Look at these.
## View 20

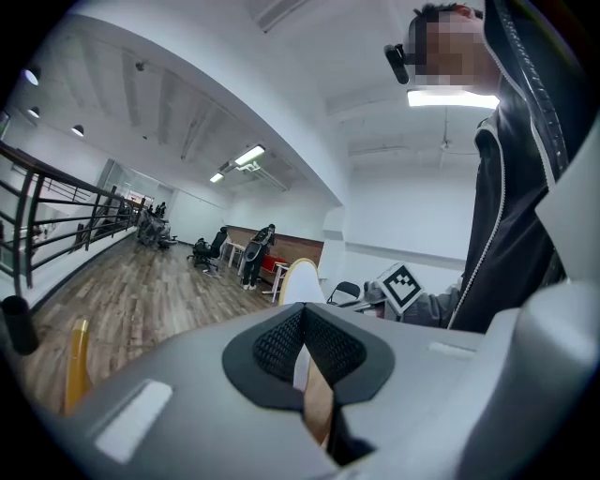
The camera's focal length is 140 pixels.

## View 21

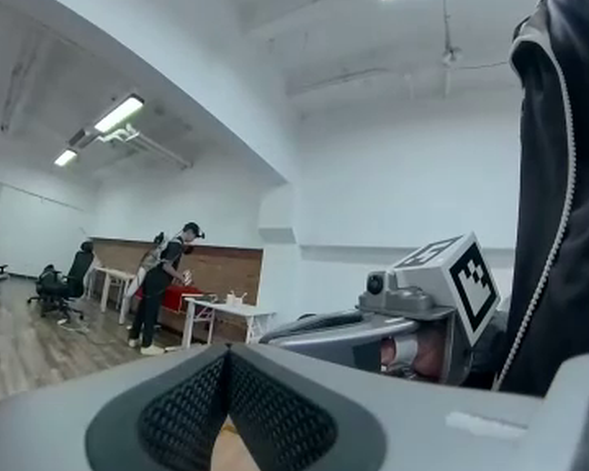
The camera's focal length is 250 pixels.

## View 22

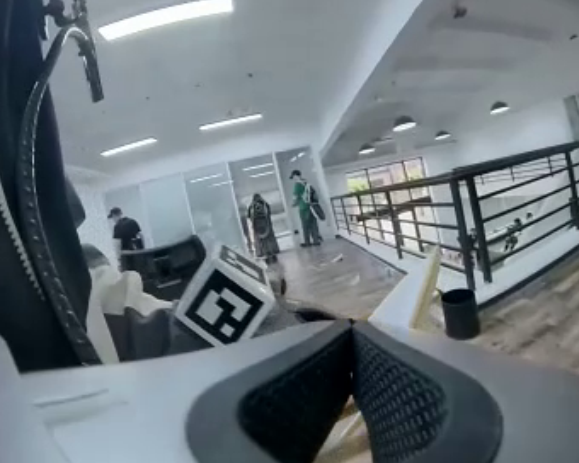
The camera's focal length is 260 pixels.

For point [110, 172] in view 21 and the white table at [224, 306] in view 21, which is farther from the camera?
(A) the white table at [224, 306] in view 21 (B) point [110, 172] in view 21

(B)

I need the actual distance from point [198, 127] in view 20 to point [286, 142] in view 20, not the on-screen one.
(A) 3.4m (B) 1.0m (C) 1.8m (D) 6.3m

(A)

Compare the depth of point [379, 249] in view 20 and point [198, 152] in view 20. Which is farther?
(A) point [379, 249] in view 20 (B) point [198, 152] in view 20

(B)

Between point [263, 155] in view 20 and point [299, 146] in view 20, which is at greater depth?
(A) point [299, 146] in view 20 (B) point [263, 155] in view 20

(B)

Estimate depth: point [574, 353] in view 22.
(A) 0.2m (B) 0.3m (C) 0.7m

(C)

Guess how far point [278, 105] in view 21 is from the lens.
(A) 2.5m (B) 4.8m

(A)

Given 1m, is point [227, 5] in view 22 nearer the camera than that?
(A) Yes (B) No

(B)

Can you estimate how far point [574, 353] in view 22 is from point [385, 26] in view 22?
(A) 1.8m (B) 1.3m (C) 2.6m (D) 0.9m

(C)

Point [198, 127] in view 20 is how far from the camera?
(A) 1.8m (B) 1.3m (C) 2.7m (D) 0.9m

(C)

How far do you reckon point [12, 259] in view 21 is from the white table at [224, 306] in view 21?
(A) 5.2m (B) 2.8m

(A)

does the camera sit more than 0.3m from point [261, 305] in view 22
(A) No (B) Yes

(A)

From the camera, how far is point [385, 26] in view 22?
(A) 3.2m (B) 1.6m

(B)

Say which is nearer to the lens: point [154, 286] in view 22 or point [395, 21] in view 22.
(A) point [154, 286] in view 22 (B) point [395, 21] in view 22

(A)

